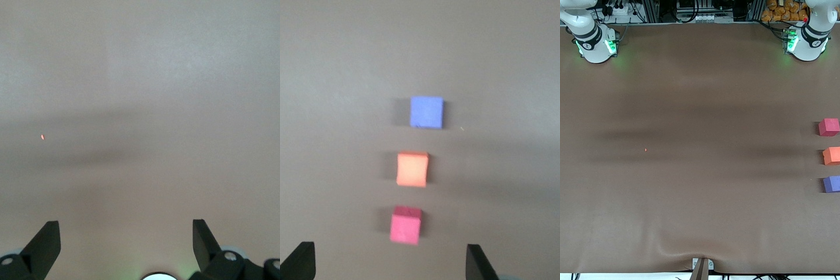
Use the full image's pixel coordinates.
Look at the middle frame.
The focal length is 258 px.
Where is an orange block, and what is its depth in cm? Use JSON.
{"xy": [413, 169], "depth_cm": 53.4}
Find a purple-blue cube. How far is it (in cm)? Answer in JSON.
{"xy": [427, 112], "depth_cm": 50.4}
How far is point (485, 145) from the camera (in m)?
0.567
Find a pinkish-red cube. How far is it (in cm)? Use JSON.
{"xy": [406, 226], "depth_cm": 55.0}
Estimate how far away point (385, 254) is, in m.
0.627
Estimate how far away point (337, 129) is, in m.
0.579
